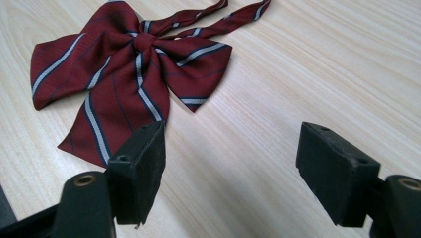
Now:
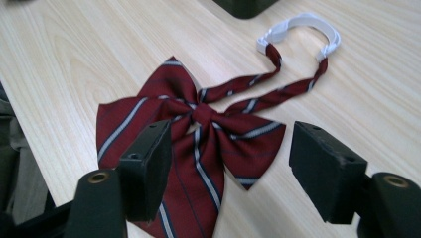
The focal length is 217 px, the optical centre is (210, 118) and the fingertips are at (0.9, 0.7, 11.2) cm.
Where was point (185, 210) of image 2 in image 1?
[124, 133]
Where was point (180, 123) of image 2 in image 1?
[122, 53]
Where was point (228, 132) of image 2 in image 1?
[171, 55]
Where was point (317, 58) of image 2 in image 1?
out of view
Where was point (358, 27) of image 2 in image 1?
out of view
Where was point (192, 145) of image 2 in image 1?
[134, 72]
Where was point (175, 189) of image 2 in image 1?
[113, 113]
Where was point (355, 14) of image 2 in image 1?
out of view
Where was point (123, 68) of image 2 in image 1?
[66, 13]
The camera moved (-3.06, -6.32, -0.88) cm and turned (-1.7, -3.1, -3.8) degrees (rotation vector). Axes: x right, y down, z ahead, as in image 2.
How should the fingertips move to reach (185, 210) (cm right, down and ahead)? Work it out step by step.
In image 1: (124, 133)
Lens distortion: small
With the camera's turn undone = (124, 133) rotated by (1.7, 3.1, 3.8) degrees = (137, 121)
Parallax in y = 121 − 210 = -89 px
Pixels from centre = 121 − 118 = 3 px
Depth = (focal length × move down − pixels from centre × move ahead) / parallax = (217 × (-6.32) − 3 × (-0.88)) / (-89) = (-1371.44 − (-2.64)) / (-89) = -1368.8 / (-89) = 15.4 cm
Right of the camera = (x − centre x) × depth / focal length = (185 − 210) × 15.4 / 217 = -1.8 cm
Down from the camera = (y − centre y) × depth / focal length = (210 − 118) × 15.4 / 217 = 6.5 cm
From the fingertips = (right, down, depth) − fingertips = (-1.8, 6.5, 15.4) − (0.9, 0.7, 11.2) = (-2.7, 5.8, 4.2) cm
Between the fingers? no
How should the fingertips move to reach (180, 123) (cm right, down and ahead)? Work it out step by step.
In image 1: (122, 53)
Lens distortion: small
With the camera's turn undone = (122, 53) rotated by (1.7, 3.1, 3.8) degrees = (139, 42)
Parallax in y = 42 − 123 = -81 px
Pixels from centre = 42 − 118 = -76 px
Depth = (focal length × move down − pixels from centre × move ahead) / parallax = (217 × (-6.32) − (-76) × (-0.88)) / (-81) = (-1371.44 − 66.88) / (-81) = -1438.32 / (-81) = 17.8 cm
Right of the camera = (x − centre x) × depth / focal length = (180 − 210) × 17.8 / 217 = -2.5 cm
Down from the camera = (y − centre y) × depth / focal length = (123 − 118) × 17.8 / 217 = 0.4 cm
From the fingertips = (right, down, depth) − fingertips = (-2.5, 0.4, 17.8) − (0.9, 0.7, 11.2) = (-3.4, -0.3, 6.6) cm
Between the fingers? no
